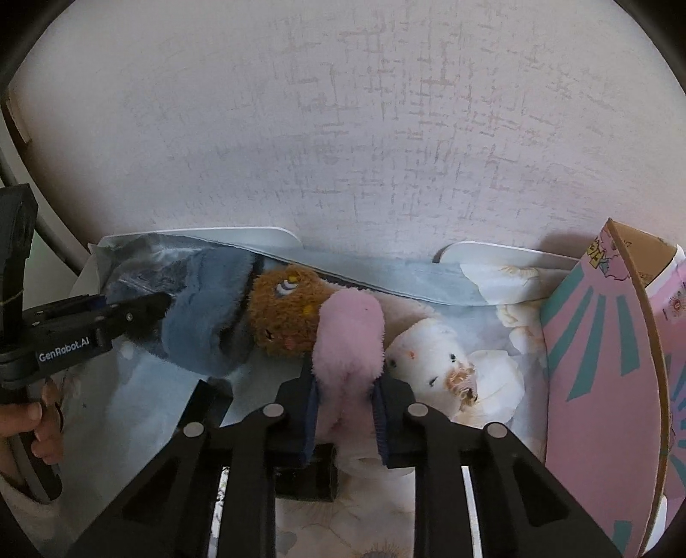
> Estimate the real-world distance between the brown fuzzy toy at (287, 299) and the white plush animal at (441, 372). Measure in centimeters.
The distance is about 9 cm.
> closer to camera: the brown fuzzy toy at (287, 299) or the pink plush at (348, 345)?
The pink plush is the nearer one.
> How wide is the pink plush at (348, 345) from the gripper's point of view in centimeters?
3 cm, roughly.
